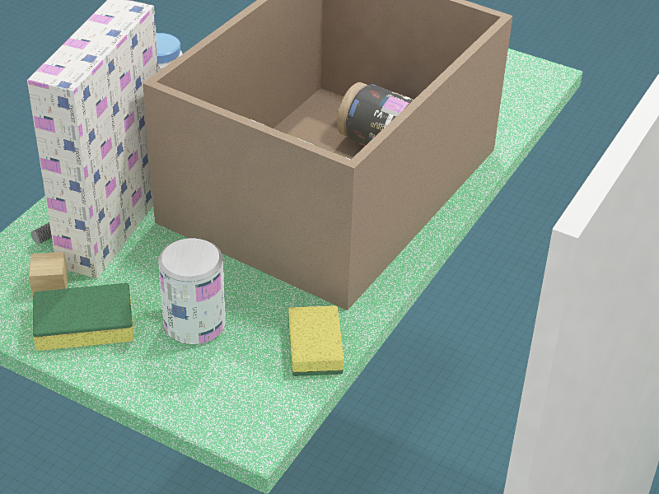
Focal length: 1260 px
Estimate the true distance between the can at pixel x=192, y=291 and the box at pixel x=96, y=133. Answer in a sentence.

They're about 0.22 metres apart.

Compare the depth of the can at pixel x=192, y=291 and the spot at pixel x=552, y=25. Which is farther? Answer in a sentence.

I think the spot at pixel x=552, y=25.

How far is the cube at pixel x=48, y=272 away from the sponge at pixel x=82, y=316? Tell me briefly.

~0.08 metres

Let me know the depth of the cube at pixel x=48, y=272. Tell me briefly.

Maybe 1.52 metres.

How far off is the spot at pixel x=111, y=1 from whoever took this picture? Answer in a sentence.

That's 1.54 metres.

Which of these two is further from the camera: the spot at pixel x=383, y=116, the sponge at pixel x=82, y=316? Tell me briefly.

the spot at pixel x=383, y=116

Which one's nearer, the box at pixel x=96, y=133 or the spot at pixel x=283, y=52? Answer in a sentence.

The box at pixel x=96, y=133 is the nearer one.

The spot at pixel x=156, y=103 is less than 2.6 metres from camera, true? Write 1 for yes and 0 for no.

1

